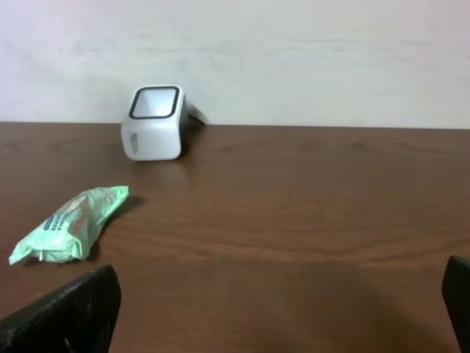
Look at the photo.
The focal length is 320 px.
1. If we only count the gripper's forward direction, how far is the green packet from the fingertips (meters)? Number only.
0.175
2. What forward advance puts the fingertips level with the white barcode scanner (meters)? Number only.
0.386
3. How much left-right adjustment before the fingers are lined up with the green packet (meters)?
left 0.209
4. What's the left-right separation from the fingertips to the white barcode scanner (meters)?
left 0.181
